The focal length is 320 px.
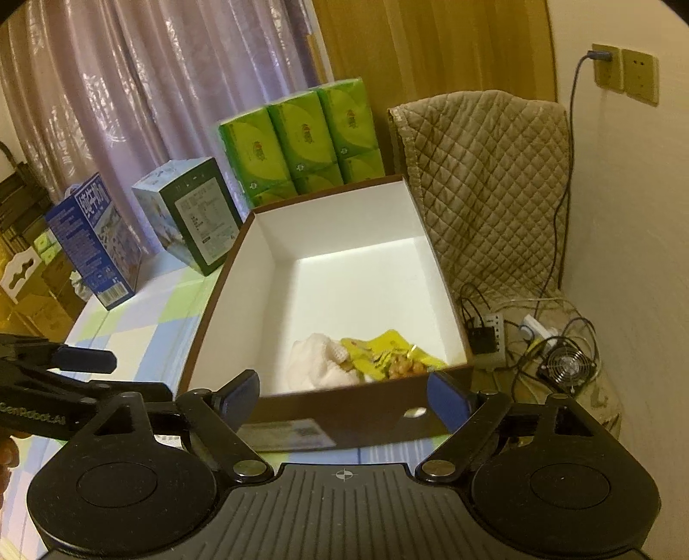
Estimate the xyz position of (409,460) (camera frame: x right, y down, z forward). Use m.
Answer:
(0.063, 0.155, 0.278)

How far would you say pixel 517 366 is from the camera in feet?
2.08

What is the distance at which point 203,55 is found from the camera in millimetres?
1036

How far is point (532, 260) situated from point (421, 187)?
36.4 cm

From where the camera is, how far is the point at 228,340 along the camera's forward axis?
1.166 ft

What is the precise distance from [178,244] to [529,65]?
0.86m

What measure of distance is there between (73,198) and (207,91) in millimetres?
1021

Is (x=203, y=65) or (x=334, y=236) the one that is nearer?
(x=334, y=236)

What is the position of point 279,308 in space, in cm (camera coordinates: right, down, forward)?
(-9.7, 1.4, 48.4)

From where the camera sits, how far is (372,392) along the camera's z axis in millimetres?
225

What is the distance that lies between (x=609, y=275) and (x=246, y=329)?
0.74 meters

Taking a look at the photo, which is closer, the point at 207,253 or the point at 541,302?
the point at 207,253

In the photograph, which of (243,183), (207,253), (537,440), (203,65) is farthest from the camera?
(203,65)

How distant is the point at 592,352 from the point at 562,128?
0.53m

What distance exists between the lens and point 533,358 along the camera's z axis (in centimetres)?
63.9

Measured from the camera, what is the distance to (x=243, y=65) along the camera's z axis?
1.09 m

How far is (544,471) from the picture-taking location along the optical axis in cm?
4.9

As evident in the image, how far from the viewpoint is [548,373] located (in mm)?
589

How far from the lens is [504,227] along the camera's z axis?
67.3 centimetres

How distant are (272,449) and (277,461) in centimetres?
1.7

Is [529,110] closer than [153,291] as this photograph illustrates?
Yes

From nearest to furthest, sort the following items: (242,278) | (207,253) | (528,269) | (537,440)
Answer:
(537,440), (242,278), (207,253), (528,269)

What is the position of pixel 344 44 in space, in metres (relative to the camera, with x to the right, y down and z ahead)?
(0.002, -0.483, 0.473)
